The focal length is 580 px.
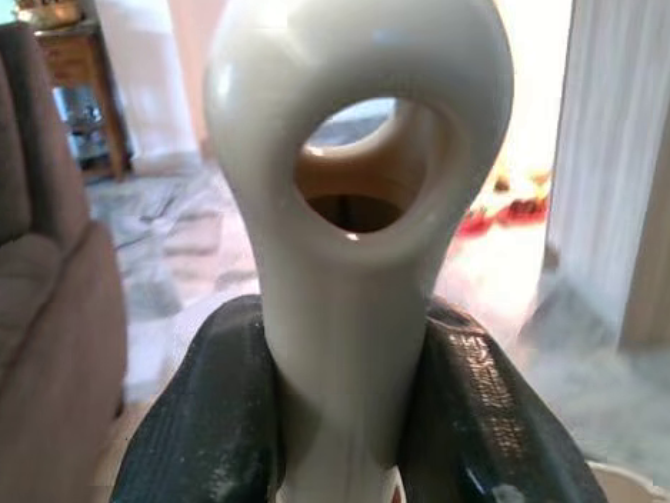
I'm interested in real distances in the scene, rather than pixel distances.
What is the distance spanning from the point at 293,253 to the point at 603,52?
1418 millimetres

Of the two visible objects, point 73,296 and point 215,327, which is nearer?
point 215,327

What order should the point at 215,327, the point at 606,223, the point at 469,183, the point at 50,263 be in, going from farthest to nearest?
the point at 606,223 > the point at 50,263 > the point at 215,327 > the point at 469,183

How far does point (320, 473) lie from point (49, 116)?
101.8cm

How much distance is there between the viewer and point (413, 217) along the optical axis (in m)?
0.061

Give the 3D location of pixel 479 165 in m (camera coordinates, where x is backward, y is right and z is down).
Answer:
(-0.063, 0.015, -0.009)

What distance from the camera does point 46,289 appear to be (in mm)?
798

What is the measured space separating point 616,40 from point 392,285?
4.512 feet

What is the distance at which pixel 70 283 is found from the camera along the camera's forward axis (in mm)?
877

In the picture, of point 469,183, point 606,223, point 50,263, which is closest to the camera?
point 469,183

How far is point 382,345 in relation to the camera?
6.9cm

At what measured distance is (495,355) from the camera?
7.6 cm

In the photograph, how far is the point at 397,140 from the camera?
0.213ft

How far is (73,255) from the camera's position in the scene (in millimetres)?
924

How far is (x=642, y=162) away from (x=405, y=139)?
1277 millimetres

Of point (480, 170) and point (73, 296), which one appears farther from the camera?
point (73, 296)

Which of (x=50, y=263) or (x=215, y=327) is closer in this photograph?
(x=215, y=327)

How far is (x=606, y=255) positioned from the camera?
52.96 inches

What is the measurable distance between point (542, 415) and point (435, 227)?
2.5 centimetres

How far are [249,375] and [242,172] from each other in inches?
0.96

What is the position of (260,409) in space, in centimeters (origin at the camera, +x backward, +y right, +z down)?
(-6.4, -0.8, 1.8)

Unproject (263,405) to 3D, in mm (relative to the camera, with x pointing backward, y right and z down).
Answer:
(-66, -8, 18)

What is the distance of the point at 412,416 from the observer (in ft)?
0.255
